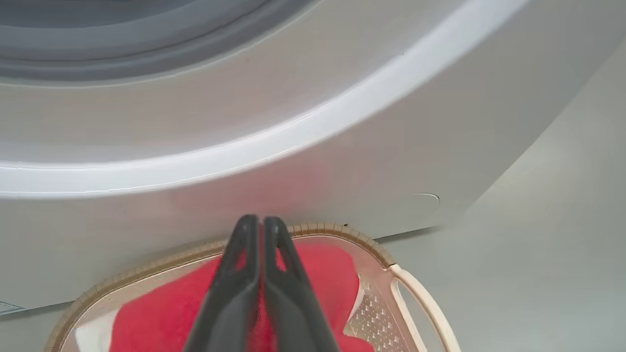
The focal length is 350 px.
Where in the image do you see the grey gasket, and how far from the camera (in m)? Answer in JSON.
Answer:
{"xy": [96, 40], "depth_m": 0.164}

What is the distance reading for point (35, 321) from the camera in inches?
11.88

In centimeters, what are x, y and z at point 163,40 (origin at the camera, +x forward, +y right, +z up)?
(17.5, -7.7, 7.0)

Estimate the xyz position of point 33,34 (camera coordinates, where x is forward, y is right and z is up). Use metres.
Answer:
(0.153, -0.135, 0.069)

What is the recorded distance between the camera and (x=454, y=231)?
1.691 ft

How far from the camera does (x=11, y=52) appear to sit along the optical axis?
0.497 feet

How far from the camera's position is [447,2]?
18.1 centimetres

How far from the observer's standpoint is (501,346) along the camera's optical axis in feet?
1.451

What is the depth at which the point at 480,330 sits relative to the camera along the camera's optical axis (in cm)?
44.7

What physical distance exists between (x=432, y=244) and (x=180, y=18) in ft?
1.421

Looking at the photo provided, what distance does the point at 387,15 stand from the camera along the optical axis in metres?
0.185

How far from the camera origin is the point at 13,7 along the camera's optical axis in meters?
0.142

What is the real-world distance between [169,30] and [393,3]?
0.113 metres
